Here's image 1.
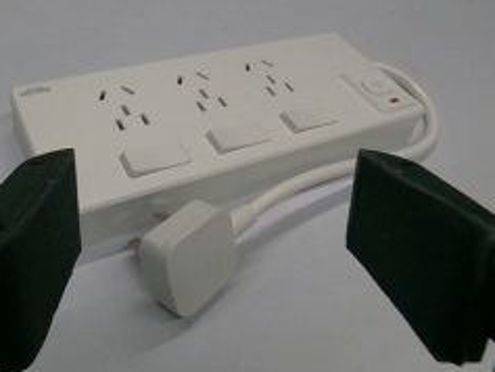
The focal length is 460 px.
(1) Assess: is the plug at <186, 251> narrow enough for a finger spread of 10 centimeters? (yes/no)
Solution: yes
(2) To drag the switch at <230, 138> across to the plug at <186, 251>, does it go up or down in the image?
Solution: down
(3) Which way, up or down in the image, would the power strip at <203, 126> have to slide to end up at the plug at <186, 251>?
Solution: down
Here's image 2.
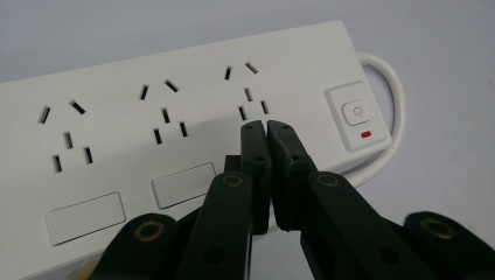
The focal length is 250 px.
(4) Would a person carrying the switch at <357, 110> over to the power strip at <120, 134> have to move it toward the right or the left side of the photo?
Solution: left
